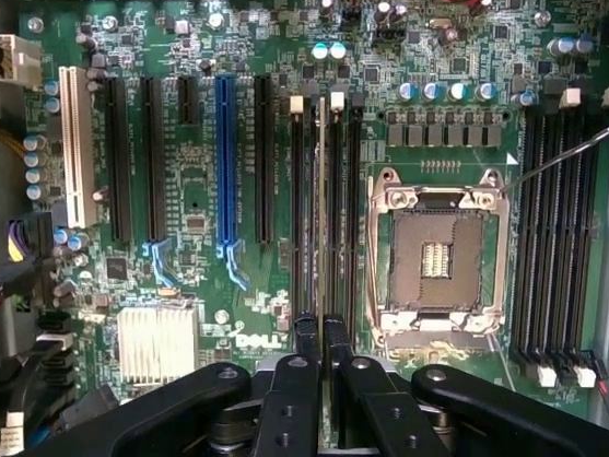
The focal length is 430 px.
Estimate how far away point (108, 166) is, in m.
0.23
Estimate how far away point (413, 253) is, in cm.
23.7
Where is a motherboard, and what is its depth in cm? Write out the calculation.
Location: (248, 162)
Edges: (26, 161), (607, 181)
Size in pixels = √((607 − 26)² + (181 − 161)²) = 581 px
True size ≈ 31.6 cm
Distance = focal length × true size / size in pixels = 430 × 31.6 / 581 = 23.4 cm
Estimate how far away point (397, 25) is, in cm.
22.4
